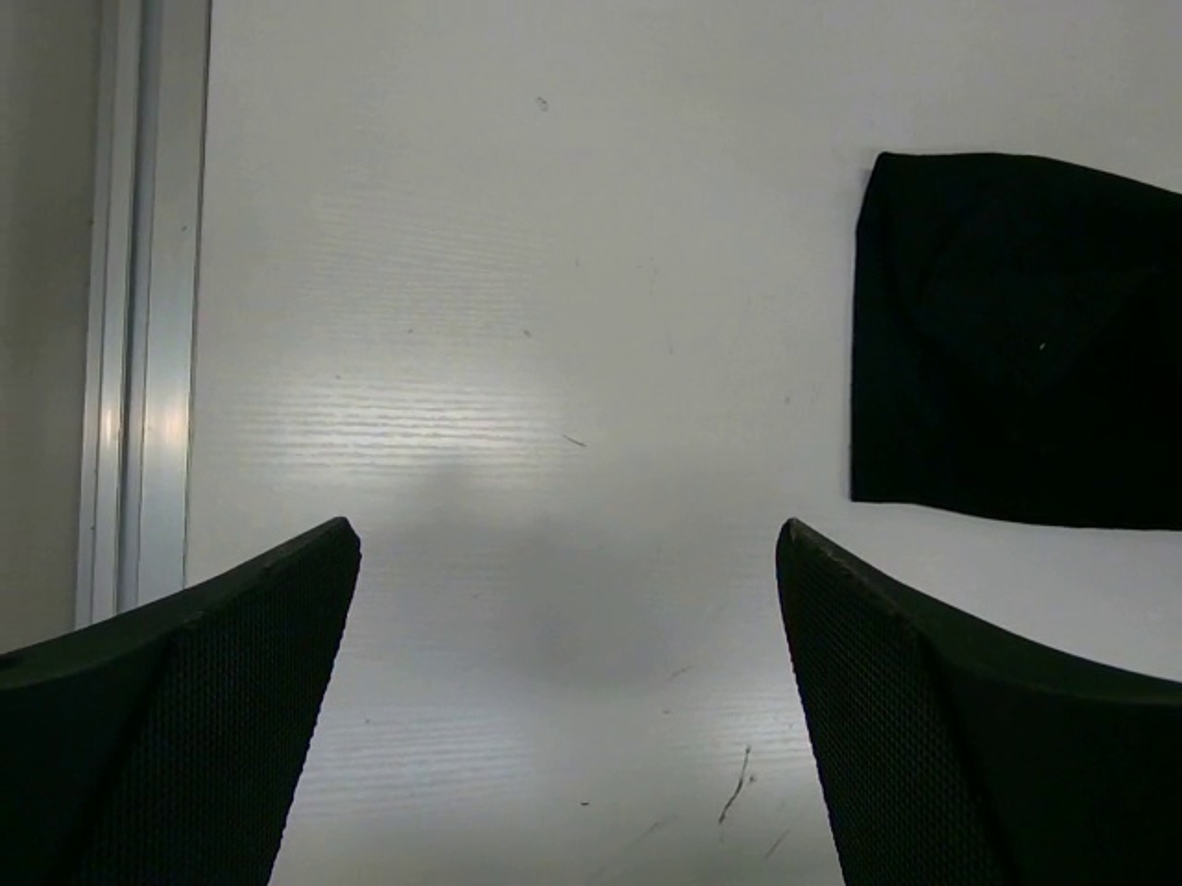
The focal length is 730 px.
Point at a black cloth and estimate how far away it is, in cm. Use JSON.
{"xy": [1020, 277], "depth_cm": 40.5}
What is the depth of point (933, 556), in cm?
39.4
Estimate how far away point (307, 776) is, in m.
0.327
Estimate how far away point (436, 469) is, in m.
0.344
